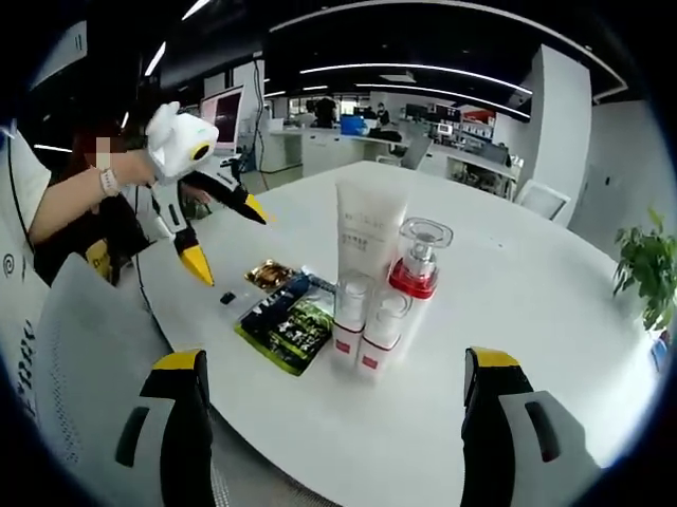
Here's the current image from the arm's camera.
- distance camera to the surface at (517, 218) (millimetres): 643
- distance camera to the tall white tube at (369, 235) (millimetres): 170
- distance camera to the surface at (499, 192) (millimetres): 2508
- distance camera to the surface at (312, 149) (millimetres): 2796
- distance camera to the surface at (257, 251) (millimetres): 411
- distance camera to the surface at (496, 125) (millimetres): 3492
